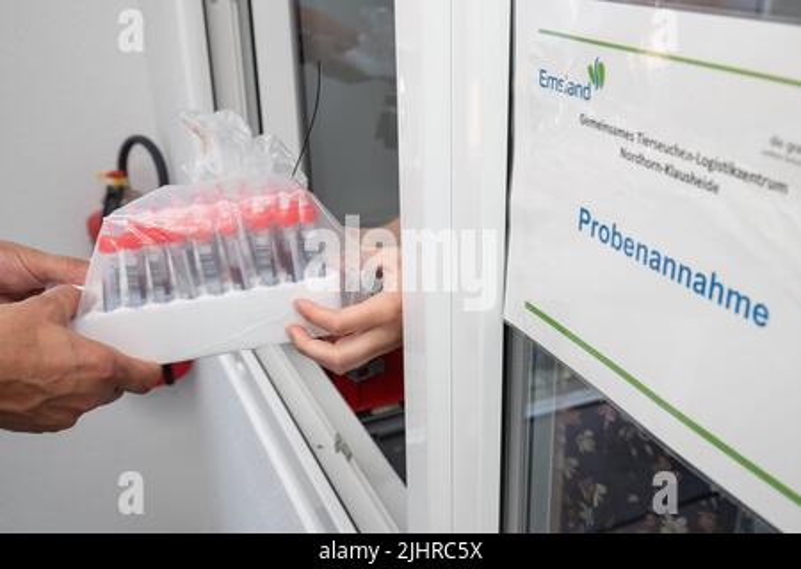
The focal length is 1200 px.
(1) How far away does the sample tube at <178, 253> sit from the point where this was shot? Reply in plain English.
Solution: 1.129 m or so.
